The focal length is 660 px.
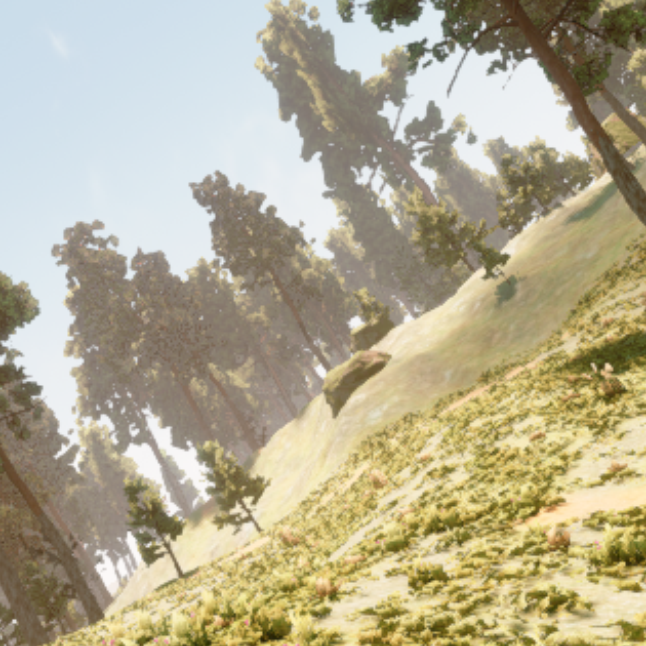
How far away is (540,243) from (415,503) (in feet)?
129

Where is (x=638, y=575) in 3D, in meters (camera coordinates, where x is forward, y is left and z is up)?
(8.16, -3.53, -2.96)

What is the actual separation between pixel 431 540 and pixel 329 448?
31220 millimetres

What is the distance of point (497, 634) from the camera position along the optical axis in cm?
692

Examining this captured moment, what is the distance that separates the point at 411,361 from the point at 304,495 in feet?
40.0

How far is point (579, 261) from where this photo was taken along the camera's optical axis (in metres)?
41.2

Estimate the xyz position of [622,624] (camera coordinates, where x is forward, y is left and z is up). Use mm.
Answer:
(6670, -2770, -2916)

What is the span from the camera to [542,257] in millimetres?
47788

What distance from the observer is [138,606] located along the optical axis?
1043 inches

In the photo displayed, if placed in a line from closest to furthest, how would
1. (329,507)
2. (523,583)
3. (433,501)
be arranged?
(523,583) → (433,501) → (329,507)

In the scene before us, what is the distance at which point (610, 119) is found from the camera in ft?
215

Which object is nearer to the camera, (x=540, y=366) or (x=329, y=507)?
(x=540, y=366)

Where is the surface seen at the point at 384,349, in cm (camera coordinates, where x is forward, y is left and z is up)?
(5622, -455, -252)

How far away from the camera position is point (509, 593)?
319 inches

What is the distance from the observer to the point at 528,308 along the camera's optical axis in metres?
42.1

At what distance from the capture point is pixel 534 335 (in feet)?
127

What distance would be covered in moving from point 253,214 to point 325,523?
196 feet

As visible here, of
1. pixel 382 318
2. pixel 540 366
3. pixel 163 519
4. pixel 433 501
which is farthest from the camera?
pixel 382 318

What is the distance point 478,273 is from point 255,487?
86.4ft

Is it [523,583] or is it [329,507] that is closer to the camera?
[523,583]

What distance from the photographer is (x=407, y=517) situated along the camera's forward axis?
13.6m

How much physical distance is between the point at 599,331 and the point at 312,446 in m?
38.1
